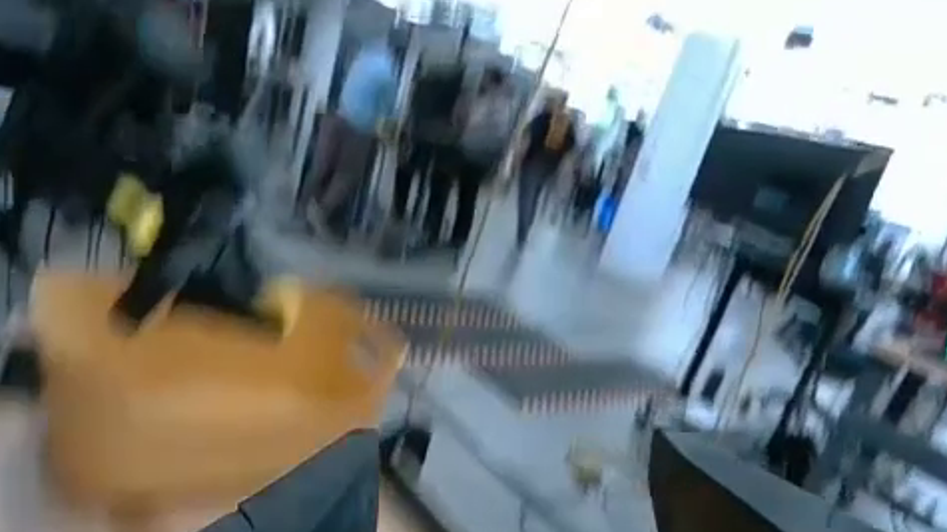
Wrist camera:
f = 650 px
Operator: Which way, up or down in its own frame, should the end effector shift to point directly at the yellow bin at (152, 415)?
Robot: Down.
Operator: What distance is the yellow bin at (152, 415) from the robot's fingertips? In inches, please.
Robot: 16.0 in.
